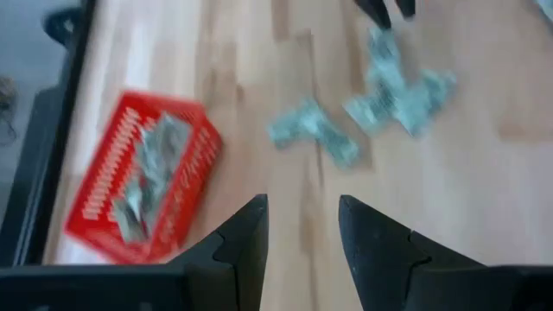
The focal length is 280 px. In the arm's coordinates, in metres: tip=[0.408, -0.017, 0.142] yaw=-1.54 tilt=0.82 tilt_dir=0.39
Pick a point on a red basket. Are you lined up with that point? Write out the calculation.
Red basket: pixel (91, 225)
Where the gripper would land if it went straight down: (349, 241)
Offset right in the image ≈ -0.247 m
Offset up in the image ≈ 0.021 m
Image right, in the arm's axes = (cos(yaw), sin(yaw)) = (cos(-1.54), sin(-1.54)) = (0.031, -1.000)
Image up, in the arm's axes = (-sin(yaw), cos(yaw)) = (1.000, 0.031)
Move = offset right · image right + offset up · image up = -0.247 · (0.031, -1.000) + 0.021 · (1.000, 0.031) = (0.013, 0.248) m
Target = tip + move = (0.408, -0.017) + (0.013, 0.248) = (0.421, 0.231) m
Distance to move = √(0.013² + 0.248²) = 0.248 m
Lined up (within 0.02 m)? 0.248 ≥ 0.02, so no
